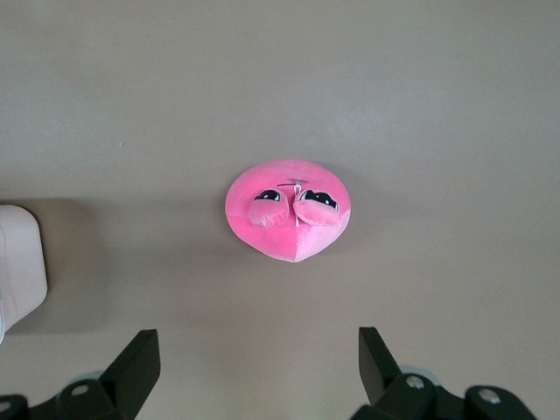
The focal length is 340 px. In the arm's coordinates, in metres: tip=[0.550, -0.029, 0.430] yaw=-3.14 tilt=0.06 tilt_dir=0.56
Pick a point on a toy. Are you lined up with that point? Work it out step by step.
Toy: pixel (289, 208)
Spot straight below the gripper: (282, 225)
Gap right in the picture ≈ 0.009 m
Gap up in the picture ≈ 0.023 m
Picture right, in the arm's axes = (cos(yaw), sin(yaw)) = (cos(-3.14), sin(-3.14)) = (-1.000, -0.002)
Picture up, in the arm's axes = (-sin(yaw), cos(yaw)) = (0.002, -1.000)
Move = gap right · picture right + gap up · picture up = 0.009 · (-1.000, -0.002) + 0.023 · (0.002, -1.000) = (-0.009, -0.023) m
Target = tip + move = (0.550, -0.029) + (-0.009, -0.023) = (0.541, -0.052) m
Distance to move = √((-0.009)² + (-0.023)²) = 0.025 m
Lined up (within 0.02 m)? 0.025 ≥ 0.02, so no
